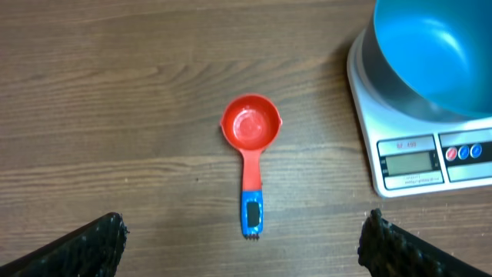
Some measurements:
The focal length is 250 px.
Would you need to add to the scale at pixel (431, 156)'s x-coordinate to reach the centre's x? Format: JSON
Answer: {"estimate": "no"}
Is it true that the part of the scale at pixel (431, 156) is anywhere but the right half of the image? Format: JSON
Answer: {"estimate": "no"}
